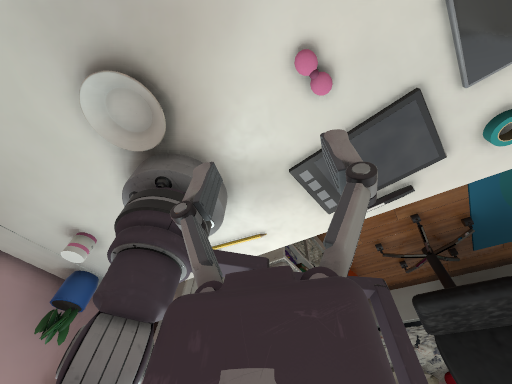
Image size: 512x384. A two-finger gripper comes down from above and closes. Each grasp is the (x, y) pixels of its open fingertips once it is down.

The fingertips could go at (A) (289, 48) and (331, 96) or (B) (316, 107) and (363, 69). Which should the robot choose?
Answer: A

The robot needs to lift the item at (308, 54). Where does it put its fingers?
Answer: [[298, 85], [328, 58]]

